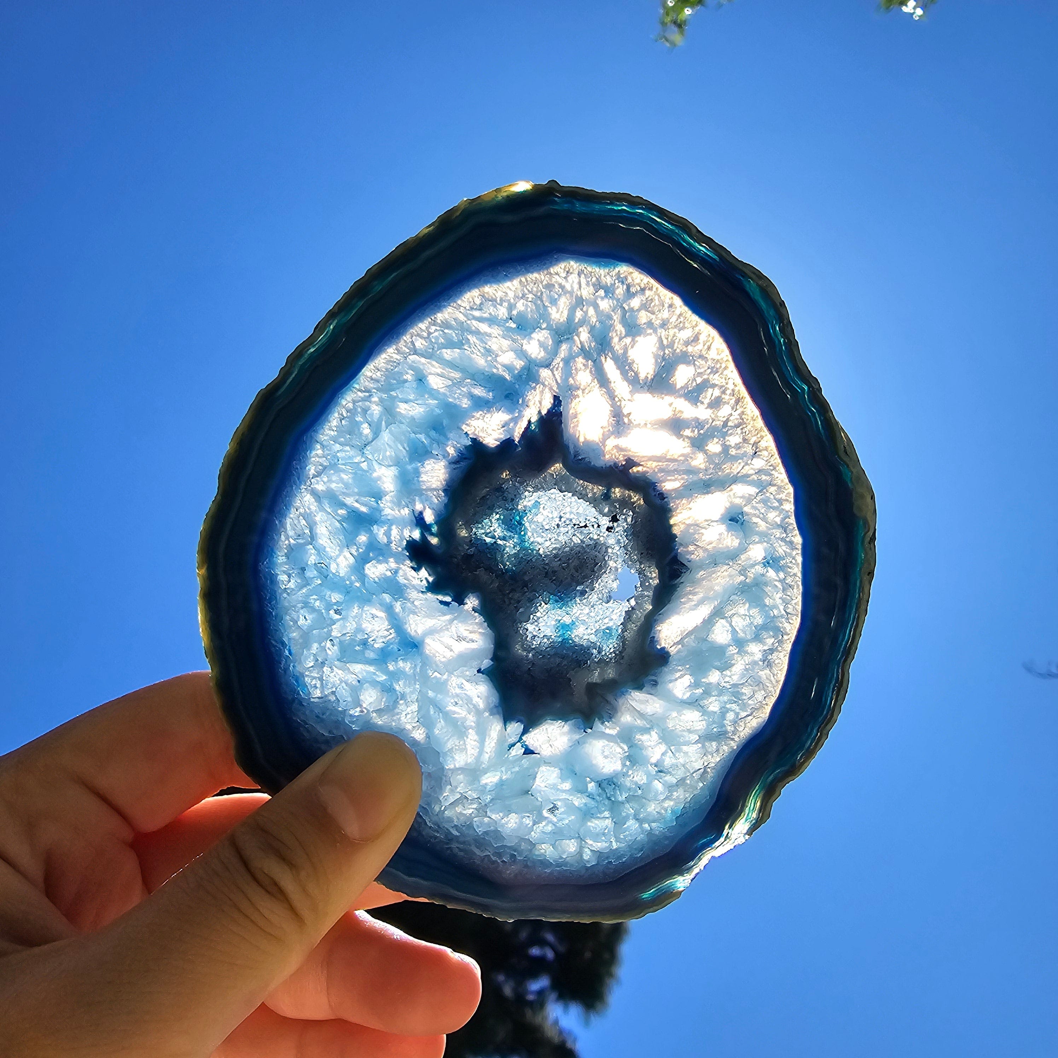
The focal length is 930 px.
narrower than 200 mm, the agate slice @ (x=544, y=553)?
yes
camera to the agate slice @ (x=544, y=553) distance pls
147 mm
